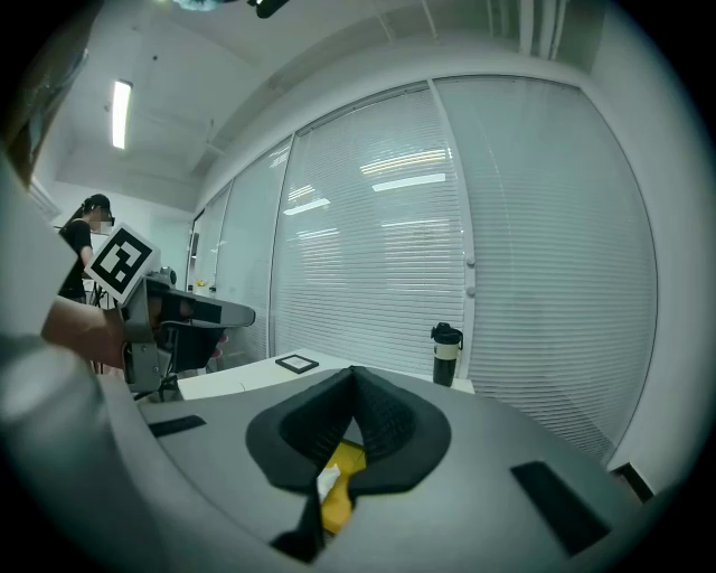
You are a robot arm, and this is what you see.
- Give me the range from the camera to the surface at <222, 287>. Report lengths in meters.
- 1.566 m.
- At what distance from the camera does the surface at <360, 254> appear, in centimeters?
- 79.4 cm.
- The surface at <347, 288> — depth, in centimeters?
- 81.0 cm.
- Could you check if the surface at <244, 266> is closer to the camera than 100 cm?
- No.
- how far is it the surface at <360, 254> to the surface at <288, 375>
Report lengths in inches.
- 23.2 in.
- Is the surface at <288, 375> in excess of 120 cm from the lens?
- No.
